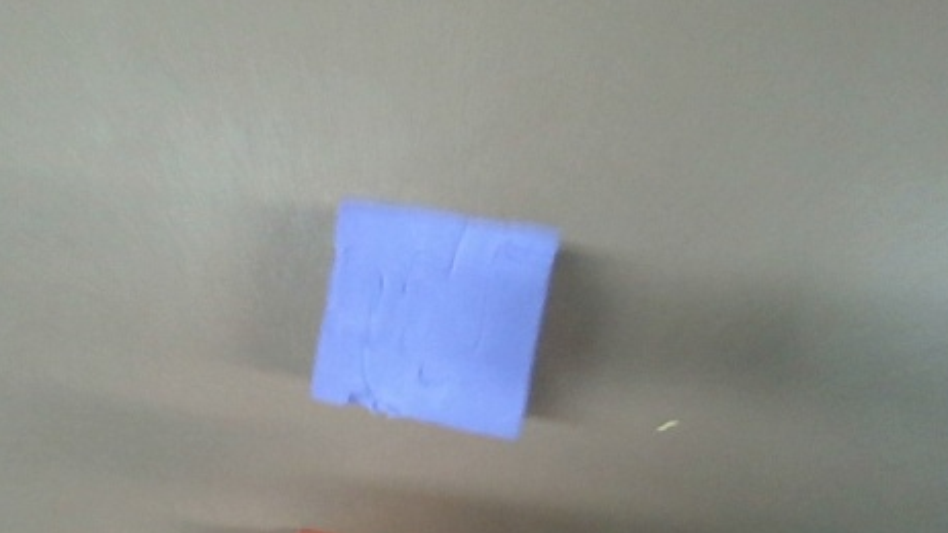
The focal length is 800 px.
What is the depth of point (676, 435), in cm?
27.5
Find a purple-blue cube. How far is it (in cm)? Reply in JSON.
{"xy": [429, 331], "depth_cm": 22.6}
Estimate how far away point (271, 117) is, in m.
0.280
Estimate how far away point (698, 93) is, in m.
0.258
